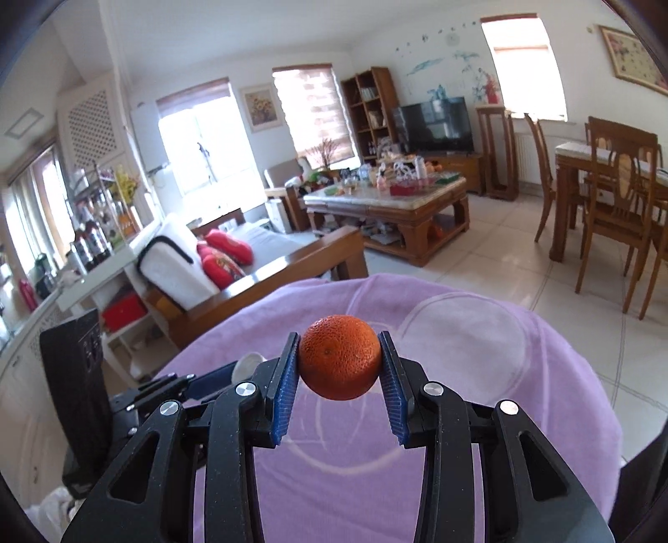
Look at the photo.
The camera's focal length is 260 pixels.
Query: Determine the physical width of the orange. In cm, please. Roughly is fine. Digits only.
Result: 4
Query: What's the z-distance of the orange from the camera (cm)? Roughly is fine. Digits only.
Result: 10
